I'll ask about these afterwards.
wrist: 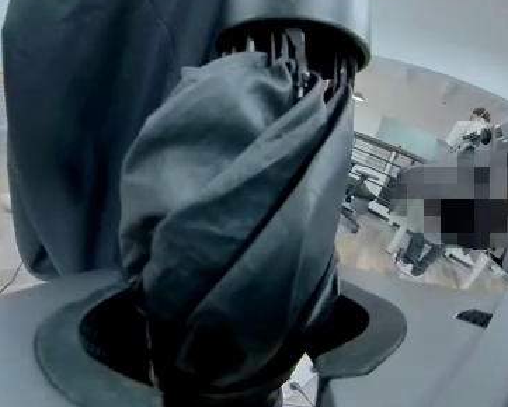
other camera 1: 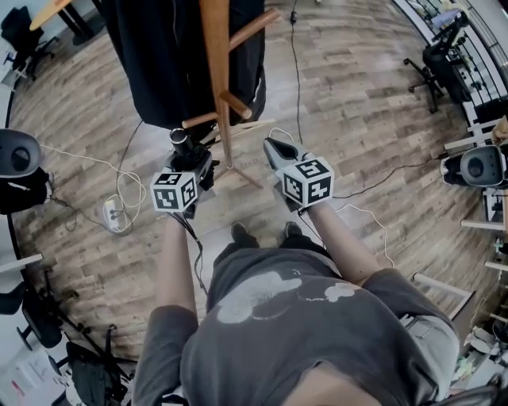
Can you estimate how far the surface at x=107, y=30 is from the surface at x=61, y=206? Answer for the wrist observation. 0.129 meters.
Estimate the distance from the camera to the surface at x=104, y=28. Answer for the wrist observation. 0.072 meters.
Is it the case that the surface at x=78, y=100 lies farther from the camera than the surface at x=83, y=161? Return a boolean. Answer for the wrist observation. False
